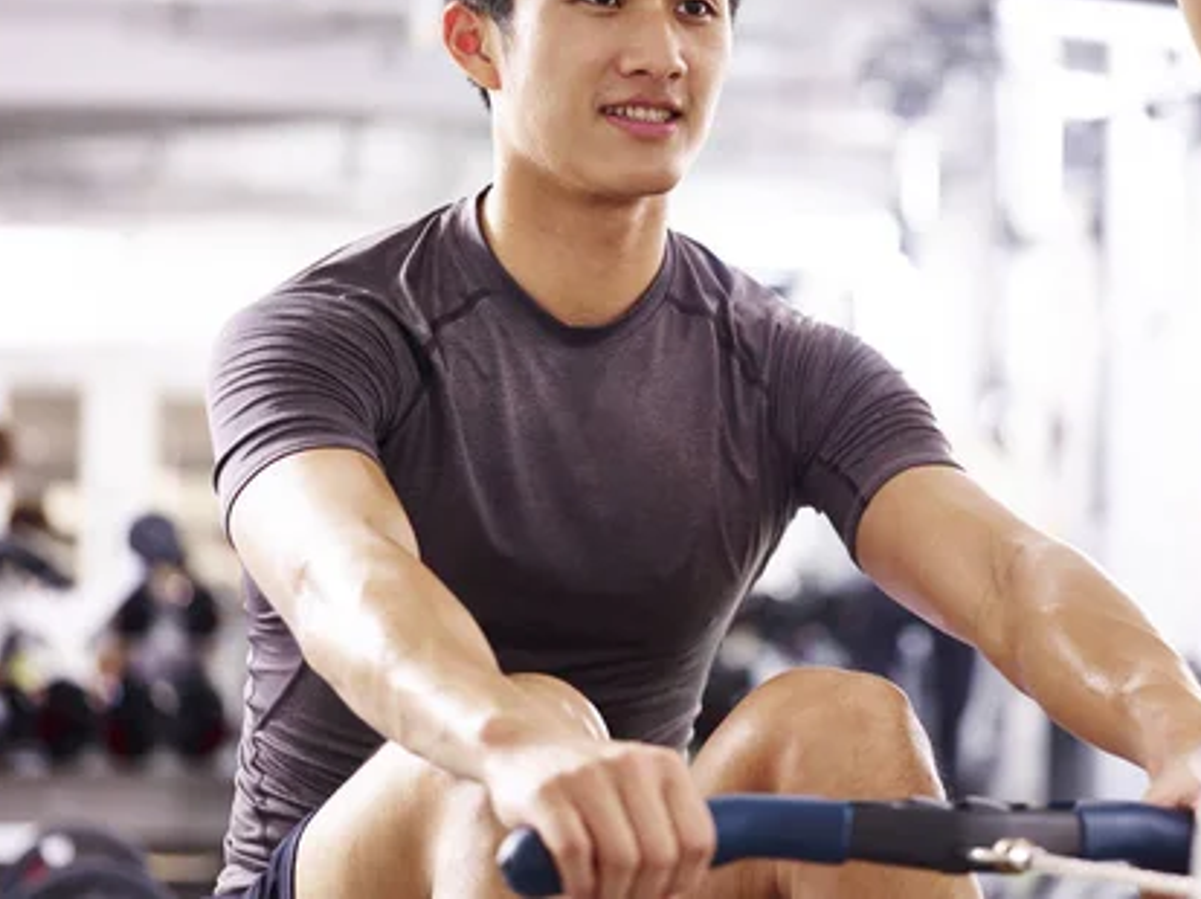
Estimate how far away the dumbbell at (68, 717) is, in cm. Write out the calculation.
Endpoints: (63, 678), (63, 766)
Physical size ~ 26.6 cm
Size in pixels = 766 - 678 = 88 px
Focal length ~ 2380 px
Depth = focal length * physical size / size in pixels = 2380 * 26.6 / 88 = 719.4 cm
